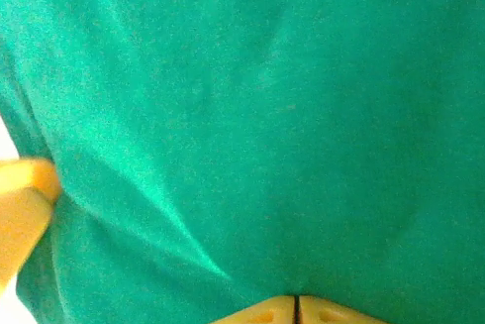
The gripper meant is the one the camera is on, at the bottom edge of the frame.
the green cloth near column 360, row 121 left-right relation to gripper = Right
